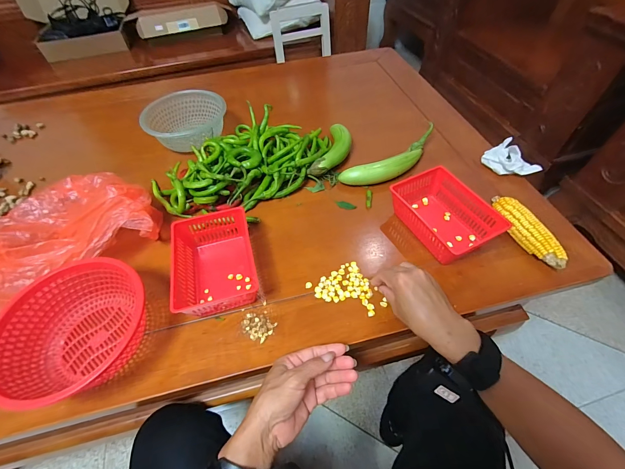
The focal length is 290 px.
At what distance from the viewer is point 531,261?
1.502 feet

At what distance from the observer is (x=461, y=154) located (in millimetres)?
617

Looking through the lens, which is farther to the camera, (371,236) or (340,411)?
(340,411)

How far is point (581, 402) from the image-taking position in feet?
2.667

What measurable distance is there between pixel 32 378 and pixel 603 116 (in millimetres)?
1434

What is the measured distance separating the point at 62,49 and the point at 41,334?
1477 mm

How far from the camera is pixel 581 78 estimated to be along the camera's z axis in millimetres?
917

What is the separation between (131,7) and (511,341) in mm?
2178

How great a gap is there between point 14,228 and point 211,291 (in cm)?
33.3

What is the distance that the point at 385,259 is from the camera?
1.534ft

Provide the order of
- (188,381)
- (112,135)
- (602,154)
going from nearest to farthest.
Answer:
(188,381), (112,135), (602,154)

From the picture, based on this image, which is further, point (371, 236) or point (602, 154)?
point (602, 154)

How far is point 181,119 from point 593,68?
1193mm

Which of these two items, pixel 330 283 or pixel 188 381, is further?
pixel 330 283

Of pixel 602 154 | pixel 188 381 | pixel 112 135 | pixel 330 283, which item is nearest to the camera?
pixel 188 381

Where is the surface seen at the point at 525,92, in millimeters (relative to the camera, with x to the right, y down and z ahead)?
(807, -540, 1105)

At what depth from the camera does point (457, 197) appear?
49.8 cm

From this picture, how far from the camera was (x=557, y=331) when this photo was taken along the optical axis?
3.043 feet

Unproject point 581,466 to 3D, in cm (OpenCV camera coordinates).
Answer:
(24.1, 20.8, 26.2)

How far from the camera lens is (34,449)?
1.601 ft

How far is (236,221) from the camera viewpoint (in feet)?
1.579

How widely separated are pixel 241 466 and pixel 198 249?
1.025 ft

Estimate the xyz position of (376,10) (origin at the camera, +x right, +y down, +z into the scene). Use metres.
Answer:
(0.423, -1.469, 1.916)
